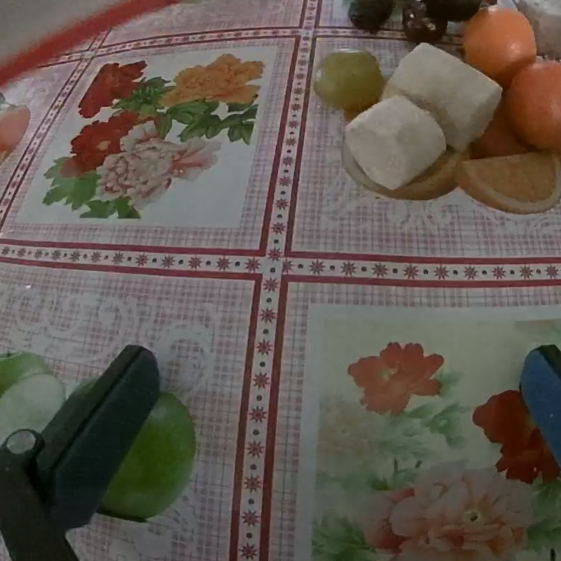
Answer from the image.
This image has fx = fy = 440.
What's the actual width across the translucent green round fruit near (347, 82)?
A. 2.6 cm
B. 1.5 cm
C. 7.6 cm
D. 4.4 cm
A.

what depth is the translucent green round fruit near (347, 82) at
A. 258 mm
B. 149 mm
B.

